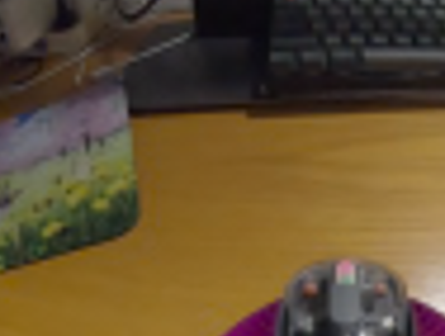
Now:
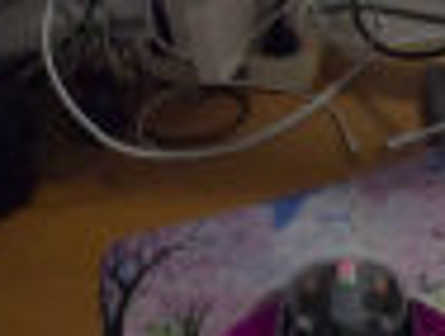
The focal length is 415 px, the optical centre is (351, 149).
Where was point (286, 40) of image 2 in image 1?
[66, 17]
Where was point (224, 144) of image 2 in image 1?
[18, 89]
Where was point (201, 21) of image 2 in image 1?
[7, 10]
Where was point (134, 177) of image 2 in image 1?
out of view
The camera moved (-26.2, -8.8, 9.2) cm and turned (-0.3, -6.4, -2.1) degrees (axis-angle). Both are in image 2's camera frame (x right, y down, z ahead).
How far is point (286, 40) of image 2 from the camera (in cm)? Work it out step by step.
Same point in image 1: (66, 17)
Lens distortion: too large to triangulate
Depth by eye ≈ 38.4 cm
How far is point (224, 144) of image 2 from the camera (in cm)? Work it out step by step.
Same point in image 1: (18, 89)
Lens distortion: too large to triangulate
Depth by eye ≈ 33.8 cm
